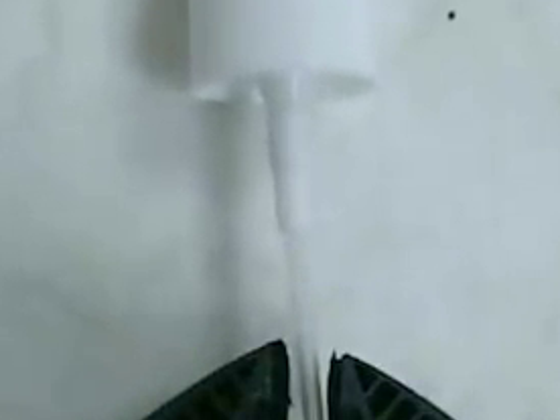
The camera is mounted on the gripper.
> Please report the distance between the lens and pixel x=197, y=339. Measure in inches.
5.3 in
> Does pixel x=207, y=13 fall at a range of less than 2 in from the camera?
no
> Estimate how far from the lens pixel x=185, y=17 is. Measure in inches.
5.3 in
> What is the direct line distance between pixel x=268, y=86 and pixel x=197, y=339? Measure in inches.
1.5 in
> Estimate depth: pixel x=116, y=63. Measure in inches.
5.2 in
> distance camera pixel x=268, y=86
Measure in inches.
4.8 in
